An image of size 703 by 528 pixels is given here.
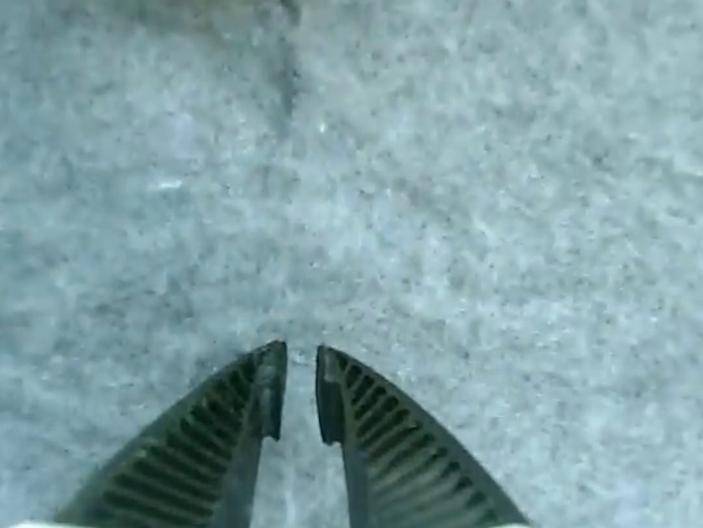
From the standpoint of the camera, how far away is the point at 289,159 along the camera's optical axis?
136mm

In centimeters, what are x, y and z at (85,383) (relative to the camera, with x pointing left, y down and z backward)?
(5.7, 2.6, -12.5)

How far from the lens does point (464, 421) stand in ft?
0.444

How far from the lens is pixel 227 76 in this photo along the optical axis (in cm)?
13.7

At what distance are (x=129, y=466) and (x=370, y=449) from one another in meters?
0.038

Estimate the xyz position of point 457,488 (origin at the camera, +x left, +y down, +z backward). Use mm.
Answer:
(-16, 34, -91)

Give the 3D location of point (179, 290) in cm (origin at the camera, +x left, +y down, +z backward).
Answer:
(3.8, 0.6, -13.0)

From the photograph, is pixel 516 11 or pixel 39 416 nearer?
pixel 39 416

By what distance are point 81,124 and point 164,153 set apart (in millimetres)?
20

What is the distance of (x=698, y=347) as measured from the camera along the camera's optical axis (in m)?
0.143

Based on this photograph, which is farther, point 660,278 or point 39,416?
point 660,278

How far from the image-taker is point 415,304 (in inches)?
5.35

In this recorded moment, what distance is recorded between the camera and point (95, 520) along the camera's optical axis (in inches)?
3.08

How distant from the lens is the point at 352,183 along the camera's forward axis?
5.39 inches

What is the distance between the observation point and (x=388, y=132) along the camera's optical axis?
5.49 inches

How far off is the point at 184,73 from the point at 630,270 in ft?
0.381

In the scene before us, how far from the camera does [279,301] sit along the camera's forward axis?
13.2 cm

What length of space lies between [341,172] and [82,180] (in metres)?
0.058

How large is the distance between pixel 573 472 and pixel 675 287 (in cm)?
5.1

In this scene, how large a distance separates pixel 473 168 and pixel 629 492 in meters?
0.083
